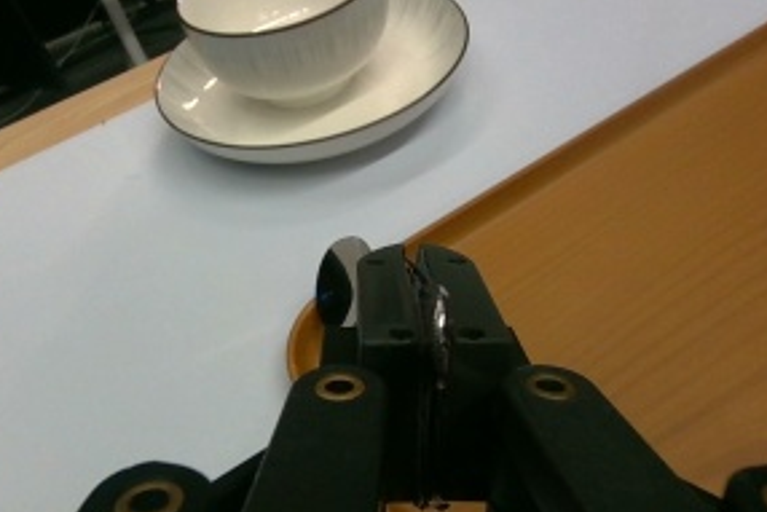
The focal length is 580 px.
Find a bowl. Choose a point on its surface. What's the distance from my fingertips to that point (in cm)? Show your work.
Where the fingertips would meet: pixel (406, 315), depth ≈ 11.4 cm
Bowl: pixel (304, 36), depth ≈ 27.5 cm
Forward = object depth − fingertip depth = 27.5 − 11.4 = 16.1 cm
Right of the fingertips ≈ -3.4 cm
Down from the fingertips ≈ -12.2 cm
Straight-line distance = √(forward² + right² + down²) = √(16.1² + (-3.4)² + (-12.2)²) = 20.5 cm
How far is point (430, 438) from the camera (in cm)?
8.5
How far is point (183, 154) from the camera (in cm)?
34.6
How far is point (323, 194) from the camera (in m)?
0.301
